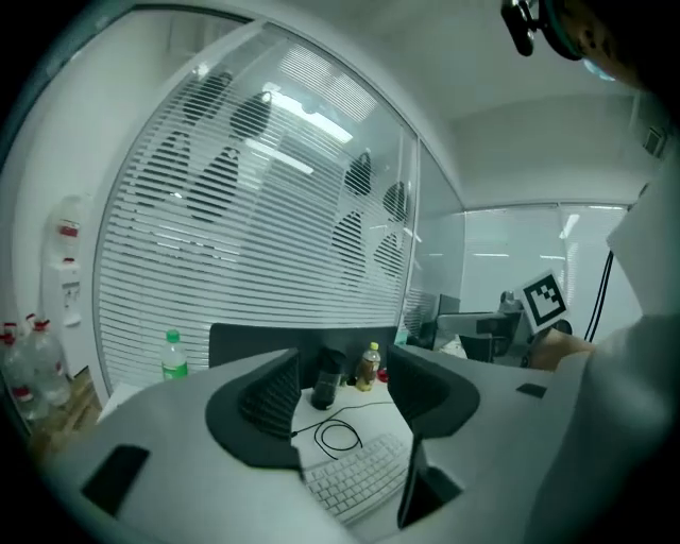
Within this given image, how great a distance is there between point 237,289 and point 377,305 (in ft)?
1.975

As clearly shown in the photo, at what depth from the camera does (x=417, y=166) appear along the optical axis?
916 millimetres

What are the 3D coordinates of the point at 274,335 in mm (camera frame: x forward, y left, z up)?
(418, 186, -181)

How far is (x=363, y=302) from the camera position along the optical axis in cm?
71.0

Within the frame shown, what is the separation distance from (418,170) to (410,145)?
23.3 centimetres

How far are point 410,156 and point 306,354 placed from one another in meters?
1.295

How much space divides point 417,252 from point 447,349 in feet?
2.893

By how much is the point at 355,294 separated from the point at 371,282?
0.111m

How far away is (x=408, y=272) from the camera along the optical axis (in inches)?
33.70

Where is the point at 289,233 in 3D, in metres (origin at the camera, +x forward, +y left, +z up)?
(0.515, 0.171, 0.127)

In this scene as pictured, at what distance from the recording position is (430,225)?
104.1 cm

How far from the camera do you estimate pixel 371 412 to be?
43.3 centimetres

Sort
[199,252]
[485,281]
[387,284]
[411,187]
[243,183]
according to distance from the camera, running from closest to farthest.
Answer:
[199,252], [243,183], [387,284], [411,187], [485,281]

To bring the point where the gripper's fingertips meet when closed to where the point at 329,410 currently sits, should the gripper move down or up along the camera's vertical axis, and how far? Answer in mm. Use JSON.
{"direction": "down", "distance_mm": 393}

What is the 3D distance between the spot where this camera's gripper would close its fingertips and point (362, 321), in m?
0.628

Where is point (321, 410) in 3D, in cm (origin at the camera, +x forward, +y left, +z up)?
(41.0, 6.1, -44.0)

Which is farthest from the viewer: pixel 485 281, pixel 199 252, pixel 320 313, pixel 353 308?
pixel 485 281

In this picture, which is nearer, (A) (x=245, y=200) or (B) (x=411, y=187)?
(A) (x=245, y=200)

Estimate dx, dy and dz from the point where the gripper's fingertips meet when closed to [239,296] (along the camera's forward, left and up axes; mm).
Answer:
(311, 303, -22)

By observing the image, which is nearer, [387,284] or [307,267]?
[307,267]

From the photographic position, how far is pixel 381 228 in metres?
0.782

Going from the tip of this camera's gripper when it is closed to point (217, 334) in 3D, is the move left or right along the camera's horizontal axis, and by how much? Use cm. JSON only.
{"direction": "left", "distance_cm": 31.7}

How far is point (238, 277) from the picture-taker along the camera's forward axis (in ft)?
1.374

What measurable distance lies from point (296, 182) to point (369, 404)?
0.840m

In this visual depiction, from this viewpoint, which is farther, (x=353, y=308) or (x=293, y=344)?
(x=353, y=308)

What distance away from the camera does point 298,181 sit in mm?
522

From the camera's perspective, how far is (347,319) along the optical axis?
2.150ft
